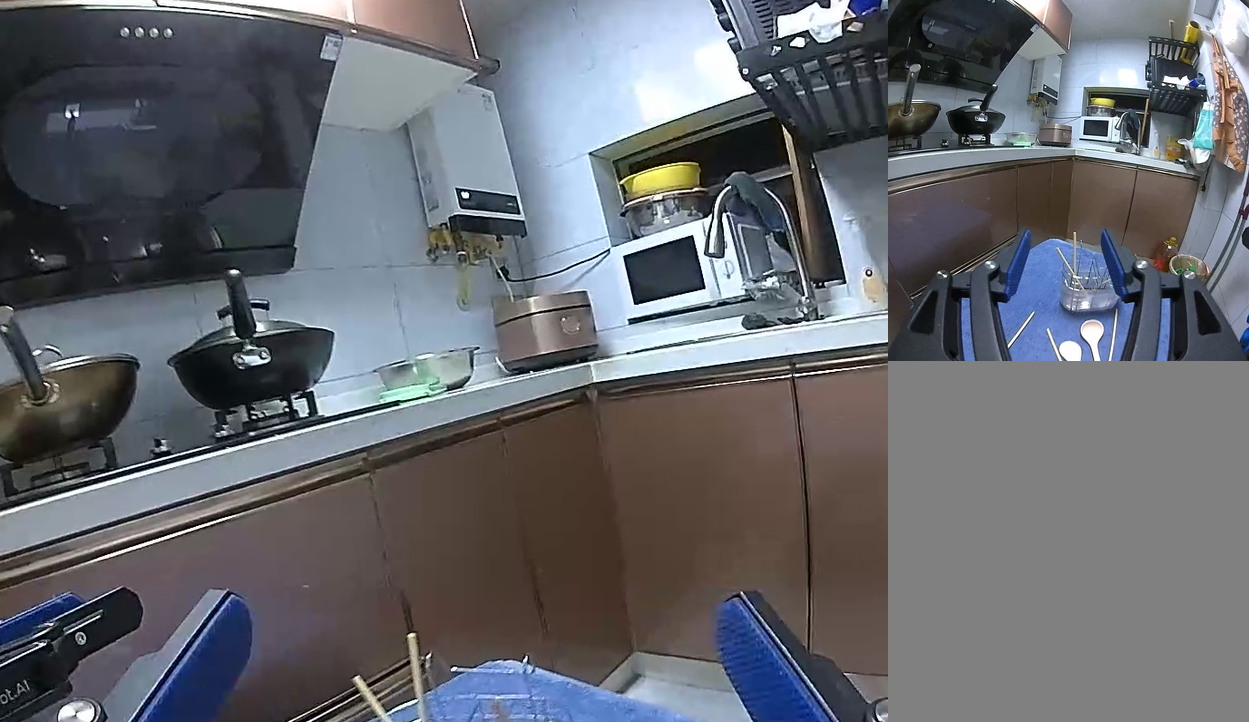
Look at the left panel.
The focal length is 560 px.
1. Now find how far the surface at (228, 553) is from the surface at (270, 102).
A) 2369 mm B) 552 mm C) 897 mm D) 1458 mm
C)
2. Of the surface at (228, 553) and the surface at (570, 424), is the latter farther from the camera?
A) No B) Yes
B)
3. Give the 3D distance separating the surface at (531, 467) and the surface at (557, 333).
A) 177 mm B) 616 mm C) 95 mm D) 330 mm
B)
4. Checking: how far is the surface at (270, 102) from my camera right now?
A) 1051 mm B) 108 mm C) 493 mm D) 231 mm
A)
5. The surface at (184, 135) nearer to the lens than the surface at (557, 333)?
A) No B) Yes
B)
